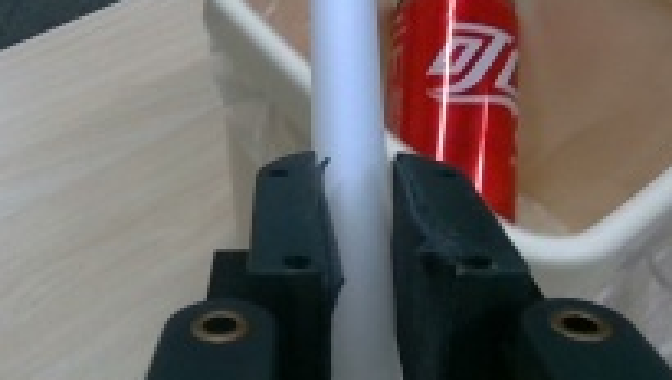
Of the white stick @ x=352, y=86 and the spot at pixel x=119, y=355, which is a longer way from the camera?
spot at pixel x=119, y=355
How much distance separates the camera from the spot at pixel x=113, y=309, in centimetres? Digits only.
31.7
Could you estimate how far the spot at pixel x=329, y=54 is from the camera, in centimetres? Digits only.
11.5
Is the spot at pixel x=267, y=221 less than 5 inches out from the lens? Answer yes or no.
yes
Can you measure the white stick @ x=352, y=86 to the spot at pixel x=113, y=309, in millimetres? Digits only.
241
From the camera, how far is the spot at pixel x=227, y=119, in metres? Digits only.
0.247
